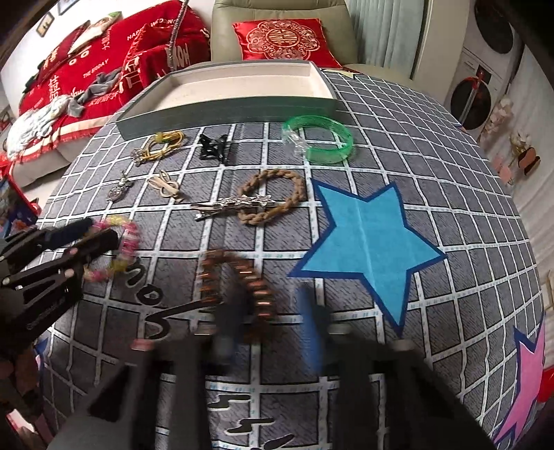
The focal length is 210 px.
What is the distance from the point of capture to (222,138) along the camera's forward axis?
7.62 inches

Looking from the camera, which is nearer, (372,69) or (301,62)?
(301,62)

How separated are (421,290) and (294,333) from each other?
100 millimetres

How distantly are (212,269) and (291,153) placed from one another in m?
0.133

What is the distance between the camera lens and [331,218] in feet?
0.518

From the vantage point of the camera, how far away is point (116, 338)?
4.30 inches

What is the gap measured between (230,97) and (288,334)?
31.8 centimetres

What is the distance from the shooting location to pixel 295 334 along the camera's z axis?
11.6 cm

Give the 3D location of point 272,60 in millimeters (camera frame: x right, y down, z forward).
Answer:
(3, -334, 304)

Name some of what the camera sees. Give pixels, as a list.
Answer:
- brown bead bracelet (239, 284)

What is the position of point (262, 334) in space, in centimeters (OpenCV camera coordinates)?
(-0.5, 5.8, 11.6)

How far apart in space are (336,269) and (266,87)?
0.311 metres

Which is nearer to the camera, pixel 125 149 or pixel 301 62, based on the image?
pixel 125 149

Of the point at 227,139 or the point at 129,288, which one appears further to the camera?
the point at 227,139

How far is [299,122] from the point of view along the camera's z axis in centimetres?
21.5

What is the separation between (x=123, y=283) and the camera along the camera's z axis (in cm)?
13.1

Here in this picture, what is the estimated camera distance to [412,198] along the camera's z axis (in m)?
0.169

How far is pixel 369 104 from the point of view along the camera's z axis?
0.274 metres
